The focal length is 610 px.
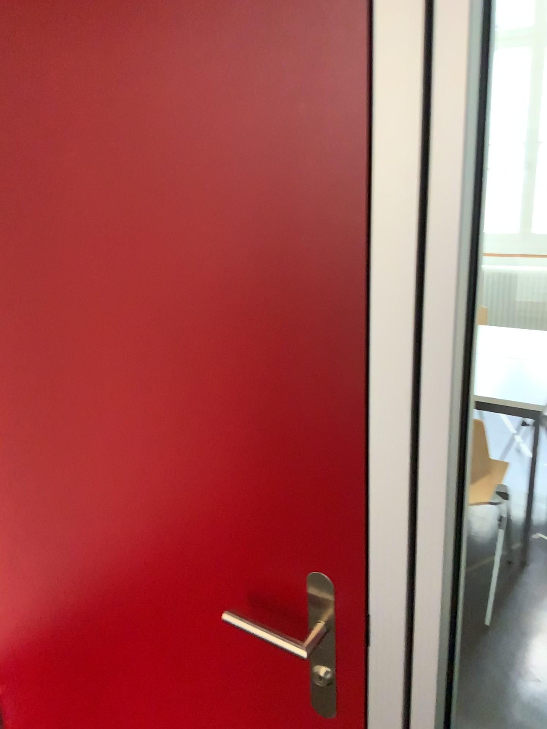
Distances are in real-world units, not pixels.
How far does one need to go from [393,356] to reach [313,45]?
0.33m

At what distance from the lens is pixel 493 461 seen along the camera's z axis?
7.34ft

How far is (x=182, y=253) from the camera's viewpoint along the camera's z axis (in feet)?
2.53

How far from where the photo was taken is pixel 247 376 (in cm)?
76

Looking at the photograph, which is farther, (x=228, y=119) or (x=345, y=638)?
(x=345, y=638)

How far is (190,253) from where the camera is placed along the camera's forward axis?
2.51ft

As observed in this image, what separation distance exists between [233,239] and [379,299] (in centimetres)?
20

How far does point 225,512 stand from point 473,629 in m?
1.91

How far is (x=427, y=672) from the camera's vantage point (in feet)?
2.42

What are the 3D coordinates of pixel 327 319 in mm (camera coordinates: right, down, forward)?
(62, -42, 684)

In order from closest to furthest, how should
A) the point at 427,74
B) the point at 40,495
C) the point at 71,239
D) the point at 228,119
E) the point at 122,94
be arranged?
the point at 427,74
the point at 228,119
the point at 122,94
the point at 71,239
the point at 40,495

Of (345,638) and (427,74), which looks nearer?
(427,74)

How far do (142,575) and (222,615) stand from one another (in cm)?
19

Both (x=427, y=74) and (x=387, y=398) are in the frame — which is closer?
(x=427, y=74)

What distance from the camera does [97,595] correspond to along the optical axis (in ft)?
3.59

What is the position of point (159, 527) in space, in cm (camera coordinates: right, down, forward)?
(-17, 26, 94)

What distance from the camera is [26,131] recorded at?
0.88 meters

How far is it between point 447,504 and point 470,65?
0.44m

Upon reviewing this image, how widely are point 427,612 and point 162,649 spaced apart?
0.52 meters

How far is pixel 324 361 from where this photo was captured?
700 mm

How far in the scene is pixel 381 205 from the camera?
61 centimetres

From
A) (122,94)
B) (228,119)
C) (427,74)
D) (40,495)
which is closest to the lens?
(427,74)

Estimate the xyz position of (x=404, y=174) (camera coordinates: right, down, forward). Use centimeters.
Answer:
(13, -18, 59)
